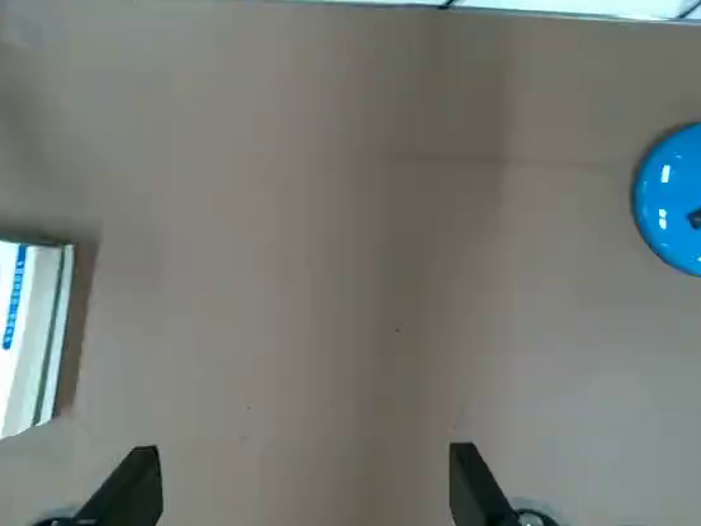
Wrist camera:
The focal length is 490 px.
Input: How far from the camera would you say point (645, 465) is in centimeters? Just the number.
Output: 43.6
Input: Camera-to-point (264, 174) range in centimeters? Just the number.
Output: 45.7
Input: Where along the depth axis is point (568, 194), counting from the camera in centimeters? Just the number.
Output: 44.9
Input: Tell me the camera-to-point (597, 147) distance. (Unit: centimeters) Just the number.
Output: 45.1
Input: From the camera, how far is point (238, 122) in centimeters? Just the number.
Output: 46.0
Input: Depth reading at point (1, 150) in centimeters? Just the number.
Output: 46.5
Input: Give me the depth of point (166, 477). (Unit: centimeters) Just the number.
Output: 44.5
